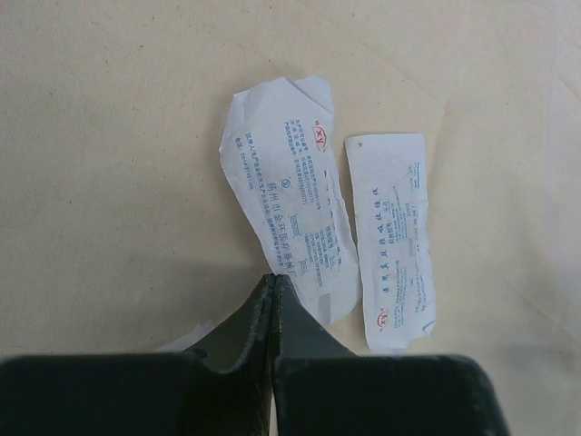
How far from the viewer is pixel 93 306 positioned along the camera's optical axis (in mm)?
130

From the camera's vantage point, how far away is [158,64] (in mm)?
128

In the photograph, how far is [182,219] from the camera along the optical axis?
139mm

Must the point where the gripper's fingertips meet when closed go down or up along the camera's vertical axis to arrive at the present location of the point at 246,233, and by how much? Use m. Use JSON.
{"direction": "up", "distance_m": 0.019}

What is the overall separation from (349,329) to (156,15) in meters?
0.161

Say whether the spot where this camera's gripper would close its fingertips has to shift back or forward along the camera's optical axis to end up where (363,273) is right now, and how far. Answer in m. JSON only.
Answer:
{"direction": "forward", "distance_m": 0.022}

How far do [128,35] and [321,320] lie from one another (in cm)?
13.6

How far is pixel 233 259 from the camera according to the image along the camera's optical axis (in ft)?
0.493

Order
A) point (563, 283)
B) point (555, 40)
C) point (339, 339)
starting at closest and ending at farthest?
1. point (339, 339)
2. point (555, 40)
3. point (563, 283)

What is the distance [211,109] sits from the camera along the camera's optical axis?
0.453 ft

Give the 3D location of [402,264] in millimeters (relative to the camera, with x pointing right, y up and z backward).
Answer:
(54, -22, -181)

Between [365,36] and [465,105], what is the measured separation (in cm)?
7.6

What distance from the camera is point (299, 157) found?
13.9cm

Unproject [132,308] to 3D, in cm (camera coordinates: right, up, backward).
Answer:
(-6.3, -3.4, -13.5)

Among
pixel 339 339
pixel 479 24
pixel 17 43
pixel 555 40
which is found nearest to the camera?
pixel 17 43

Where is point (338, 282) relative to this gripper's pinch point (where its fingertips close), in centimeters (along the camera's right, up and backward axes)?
(2.7, -0.4, -1.2)

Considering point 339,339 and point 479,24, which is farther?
point 479,24

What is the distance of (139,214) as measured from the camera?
0.433ft

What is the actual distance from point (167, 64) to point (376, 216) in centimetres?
11.1

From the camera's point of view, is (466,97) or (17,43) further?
(466,97)

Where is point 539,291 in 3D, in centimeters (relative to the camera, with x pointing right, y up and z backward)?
(17.8, -5.1, -25.7)

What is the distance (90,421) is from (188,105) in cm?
12.3

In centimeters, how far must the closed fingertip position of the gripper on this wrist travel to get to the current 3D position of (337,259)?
2.8

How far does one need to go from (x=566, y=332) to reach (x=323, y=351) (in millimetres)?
301

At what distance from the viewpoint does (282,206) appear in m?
0.141

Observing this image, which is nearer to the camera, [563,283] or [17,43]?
[17,43]

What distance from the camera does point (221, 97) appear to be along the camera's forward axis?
140 mm
